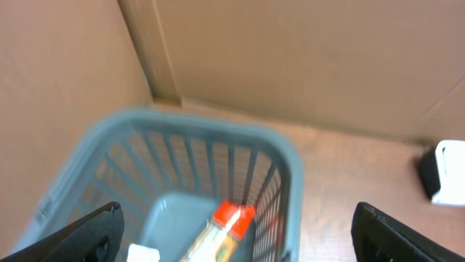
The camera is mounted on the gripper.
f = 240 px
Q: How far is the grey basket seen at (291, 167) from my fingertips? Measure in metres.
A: roughly 0.221 m
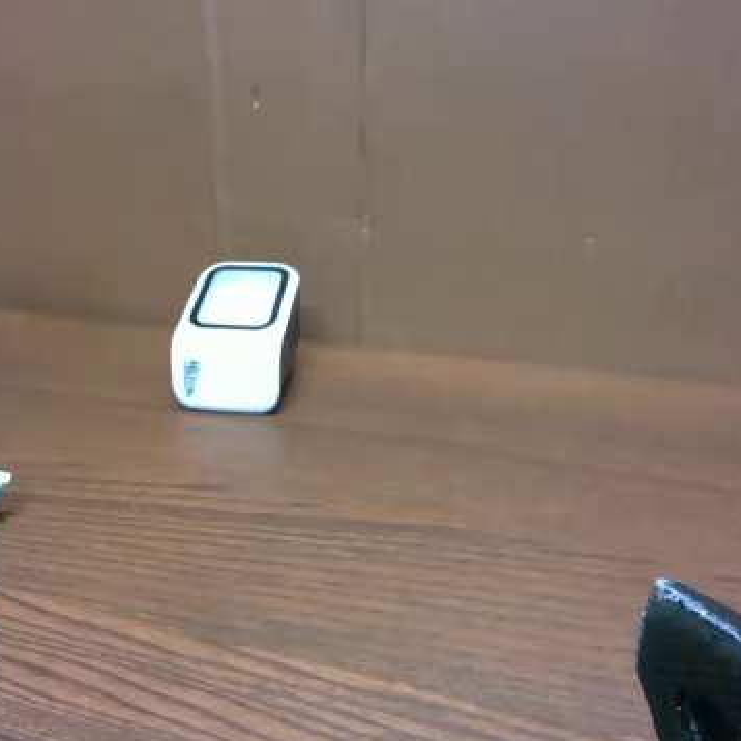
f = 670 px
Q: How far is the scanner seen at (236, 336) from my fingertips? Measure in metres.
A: roughly 0.434 m
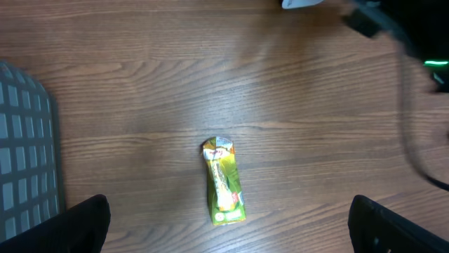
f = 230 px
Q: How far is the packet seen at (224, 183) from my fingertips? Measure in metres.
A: roughly 0.266 m
